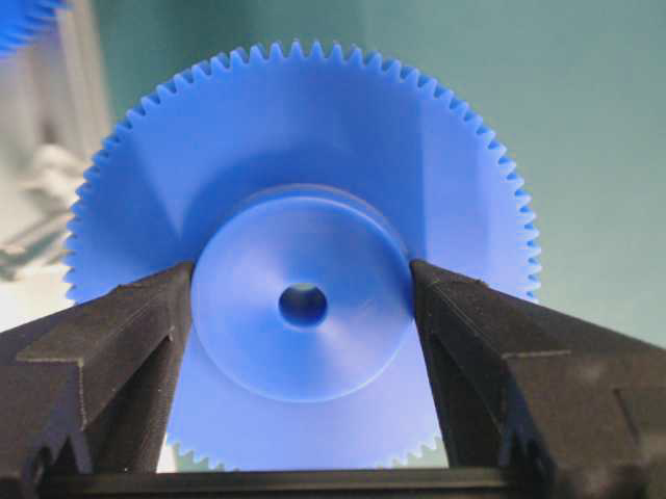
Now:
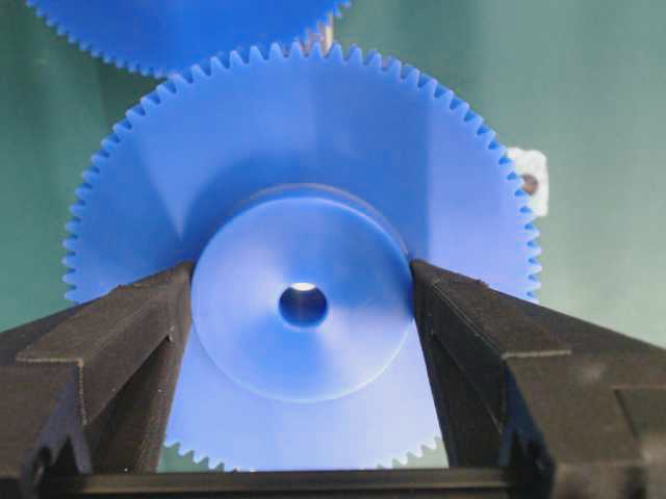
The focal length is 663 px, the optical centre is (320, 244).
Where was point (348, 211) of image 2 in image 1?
moved
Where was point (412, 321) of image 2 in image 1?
moved
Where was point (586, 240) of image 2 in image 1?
hidden
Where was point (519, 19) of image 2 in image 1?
[314, 24]
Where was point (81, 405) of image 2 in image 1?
on the gripper
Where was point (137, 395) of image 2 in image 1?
on the gripper
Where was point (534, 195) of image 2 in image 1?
hidden
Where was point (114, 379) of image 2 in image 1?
on the gripper
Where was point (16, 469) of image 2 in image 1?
on the gripper
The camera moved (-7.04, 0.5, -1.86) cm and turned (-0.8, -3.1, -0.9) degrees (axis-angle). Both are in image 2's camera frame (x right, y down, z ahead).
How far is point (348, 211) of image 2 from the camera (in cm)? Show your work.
In image 1: it moved, so can't triangulate
Depth ≈ 15.2 cm
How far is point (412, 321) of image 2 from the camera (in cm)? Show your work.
In image 1: it moved, so can't triangulate
Depth ≈ 16.2 cm
